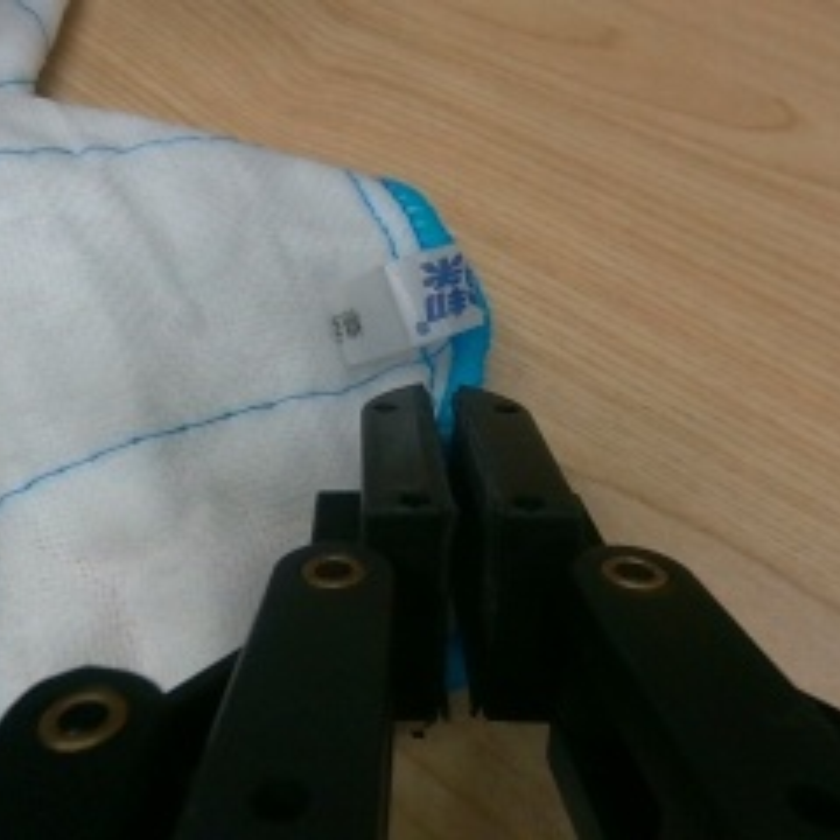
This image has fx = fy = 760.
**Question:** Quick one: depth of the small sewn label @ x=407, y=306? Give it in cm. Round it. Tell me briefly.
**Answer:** Roughly 11 cm from the viewpoint.

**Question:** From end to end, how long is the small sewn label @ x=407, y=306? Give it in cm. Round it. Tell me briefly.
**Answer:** It measures roughly 2 cm.

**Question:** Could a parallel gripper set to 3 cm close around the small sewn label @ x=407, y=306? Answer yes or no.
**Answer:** yes

